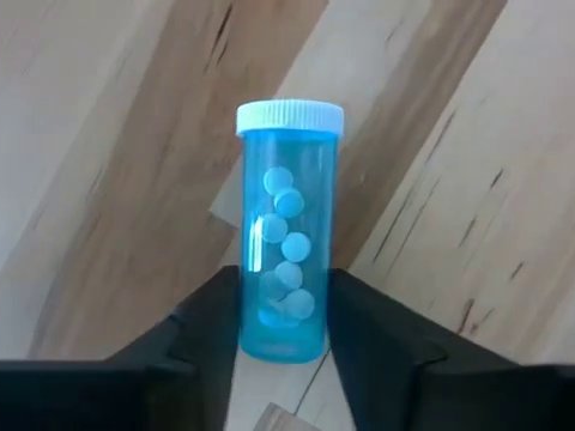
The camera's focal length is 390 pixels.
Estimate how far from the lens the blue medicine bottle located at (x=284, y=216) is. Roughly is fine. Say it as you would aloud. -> ninety-six millimetres
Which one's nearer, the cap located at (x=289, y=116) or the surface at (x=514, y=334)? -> the cap located at (x=289, y=116)
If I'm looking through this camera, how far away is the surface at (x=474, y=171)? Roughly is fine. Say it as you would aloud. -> one hundred nineteen millimetres
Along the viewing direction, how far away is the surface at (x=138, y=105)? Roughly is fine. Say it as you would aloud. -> one hundred ten millimetres
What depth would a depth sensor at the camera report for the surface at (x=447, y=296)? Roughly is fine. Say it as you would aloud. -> one hundred twenty-one millimetres
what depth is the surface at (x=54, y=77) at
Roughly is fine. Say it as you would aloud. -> one hundred seven millimetres
